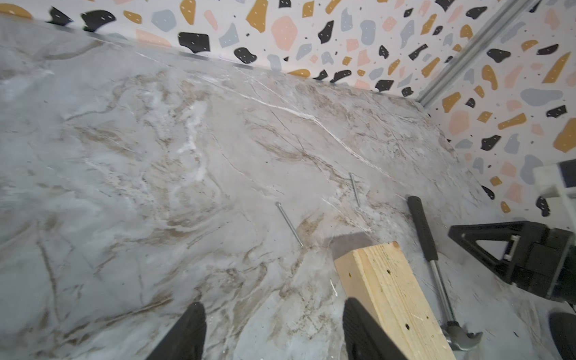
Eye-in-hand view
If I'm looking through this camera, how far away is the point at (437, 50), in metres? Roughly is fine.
0.62 metres
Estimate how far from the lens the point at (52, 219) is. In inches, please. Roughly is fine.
8 inches
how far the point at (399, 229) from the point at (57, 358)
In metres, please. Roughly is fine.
0.42 metres
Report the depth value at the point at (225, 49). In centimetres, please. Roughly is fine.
46 centimetres
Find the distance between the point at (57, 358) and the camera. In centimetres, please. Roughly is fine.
16 centimetres
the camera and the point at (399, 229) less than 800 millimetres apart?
Yes
